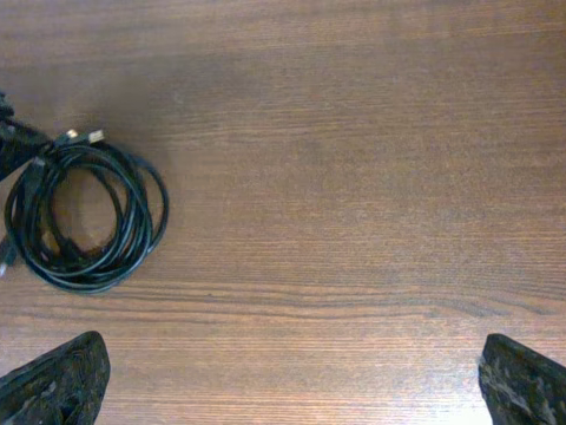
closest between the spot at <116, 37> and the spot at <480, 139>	the spot at <480, 139>
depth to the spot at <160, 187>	378 mm
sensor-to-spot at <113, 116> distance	403 mm
